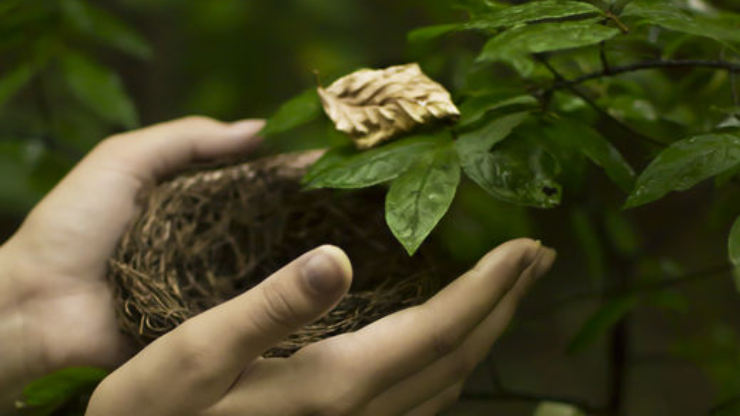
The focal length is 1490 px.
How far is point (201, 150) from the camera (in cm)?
60.1
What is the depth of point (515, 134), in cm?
47.8
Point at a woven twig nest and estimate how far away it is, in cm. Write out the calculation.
Position in the image: (251, 244)
Edge pixels: (114, 252), (437, 255)
Span in the image = √((437 − 114)² + (255 − 252)²) = 323 px
Real span ≈ 12.6 cm
Depth = focal length × real span ÷ span in the image = 1490 × 12.6 ÷ 323 = 58.1 cm
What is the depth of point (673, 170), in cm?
44.1
